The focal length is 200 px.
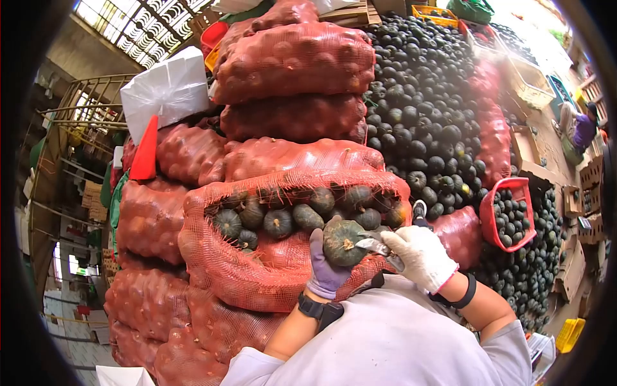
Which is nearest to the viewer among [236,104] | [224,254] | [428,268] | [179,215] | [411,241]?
[428,268]

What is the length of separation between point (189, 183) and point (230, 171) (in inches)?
14.79

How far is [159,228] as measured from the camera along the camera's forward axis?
25.44 inches

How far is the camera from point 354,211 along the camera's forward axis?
0.608 metres

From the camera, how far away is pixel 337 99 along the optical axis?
80.4 cm

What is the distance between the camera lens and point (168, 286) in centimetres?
62.1

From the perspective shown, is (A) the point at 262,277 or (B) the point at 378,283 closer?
(B) the point at 378,283

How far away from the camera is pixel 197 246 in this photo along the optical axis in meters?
0.481

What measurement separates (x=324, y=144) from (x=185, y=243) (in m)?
0.629

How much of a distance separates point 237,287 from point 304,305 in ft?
0.806

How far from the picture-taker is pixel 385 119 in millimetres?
1166

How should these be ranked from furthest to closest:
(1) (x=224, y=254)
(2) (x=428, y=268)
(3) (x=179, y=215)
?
1. (3) (x=179, y=215)
2. (1) (x=224, y=254)
3. (2) (x=428, y=268)

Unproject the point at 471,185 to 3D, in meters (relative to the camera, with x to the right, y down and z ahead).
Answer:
(1.034, -0.025, 1.006)

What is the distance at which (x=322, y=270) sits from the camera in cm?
35.7

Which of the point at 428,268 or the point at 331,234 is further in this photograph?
the point at 331,234

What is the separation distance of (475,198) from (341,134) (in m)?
1.019

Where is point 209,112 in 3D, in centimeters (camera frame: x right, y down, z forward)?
(-92.3, -67.3, 144.9)

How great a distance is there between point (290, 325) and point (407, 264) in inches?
10.21

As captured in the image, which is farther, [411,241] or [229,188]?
[229,188]

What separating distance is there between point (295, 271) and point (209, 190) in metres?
0.364

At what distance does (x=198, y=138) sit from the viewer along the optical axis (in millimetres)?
949

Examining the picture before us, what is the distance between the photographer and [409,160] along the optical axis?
1.104 m

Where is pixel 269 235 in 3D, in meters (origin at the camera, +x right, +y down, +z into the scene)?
(-0.153, 0.153, 0.646)
